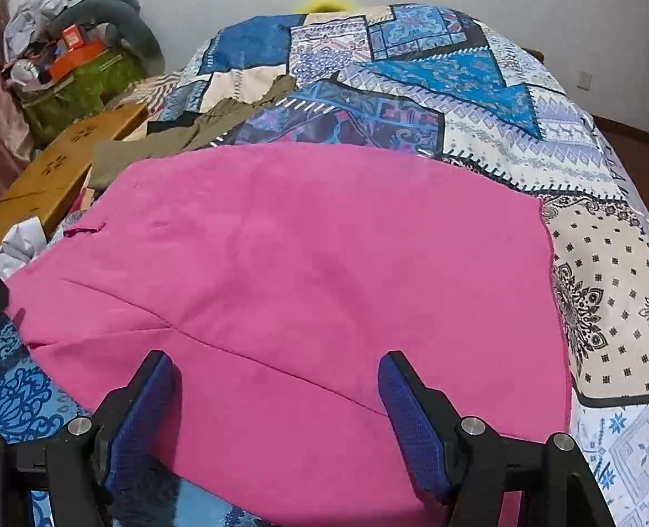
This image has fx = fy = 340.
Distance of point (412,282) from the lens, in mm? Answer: approximately 148 mm
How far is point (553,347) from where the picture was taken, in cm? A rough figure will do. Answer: approximately 14 cm
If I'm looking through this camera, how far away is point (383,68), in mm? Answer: approximately 366 mm
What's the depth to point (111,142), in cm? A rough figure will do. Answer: approximately 47 cm
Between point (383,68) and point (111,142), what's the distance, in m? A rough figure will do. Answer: approximately 0.44 m
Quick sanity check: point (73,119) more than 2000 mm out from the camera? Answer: no
